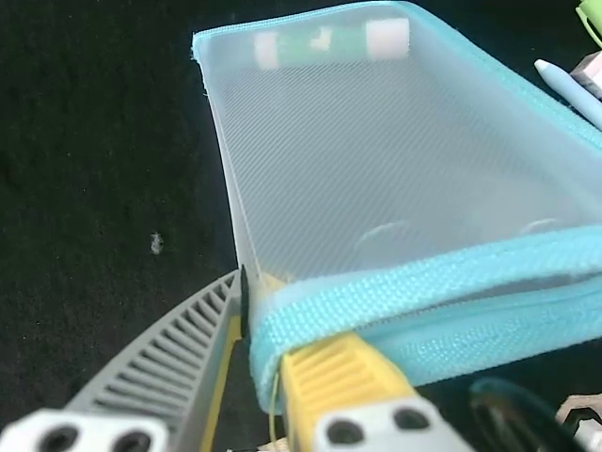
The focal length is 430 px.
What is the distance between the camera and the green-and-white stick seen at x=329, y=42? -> 23.7 centimetres.
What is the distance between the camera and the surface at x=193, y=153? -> 26.9 centimetres.
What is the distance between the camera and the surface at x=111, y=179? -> 27.1 centimetres.
